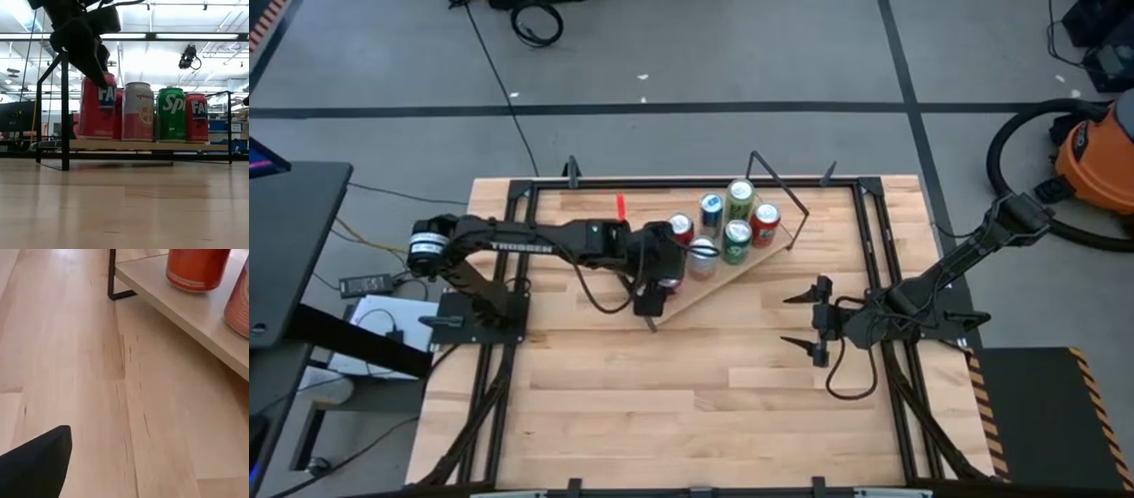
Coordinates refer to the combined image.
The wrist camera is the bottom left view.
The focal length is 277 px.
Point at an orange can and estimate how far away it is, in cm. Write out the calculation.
Position in the image: (198, 257)
Edges: (167, 259), (226, 263)
Size in pixels = √((226 - 167)² + (263 - 259)²) = 59 px
True size ≈ 6.4 cm
Distance from the camera = focal length × true size / size in pixels = 277 × 6.4 / 59 = 30.0 cm
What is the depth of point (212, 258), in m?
0.289
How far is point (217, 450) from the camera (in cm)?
23.5
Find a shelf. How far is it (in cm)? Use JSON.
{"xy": [244, 360], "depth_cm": 25.2}
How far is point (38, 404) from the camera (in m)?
0.234
